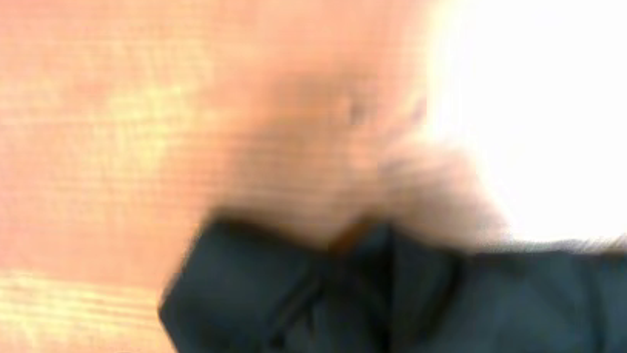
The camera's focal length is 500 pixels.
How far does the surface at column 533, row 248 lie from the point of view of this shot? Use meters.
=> I'd estimate 0.257 meters.
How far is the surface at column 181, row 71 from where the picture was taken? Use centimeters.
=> It's 29.4 centimeters away.
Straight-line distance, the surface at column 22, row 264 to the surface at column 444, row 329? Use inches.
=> Straight line: 10.6 inches.
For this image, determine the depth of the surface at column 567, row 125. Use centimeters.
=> Close to 24.4 centimeters.
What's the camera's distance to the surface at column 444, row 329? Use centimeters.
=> About 26.2 centimeters.
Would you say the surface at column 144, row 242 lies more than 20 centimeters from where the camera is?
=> Yes
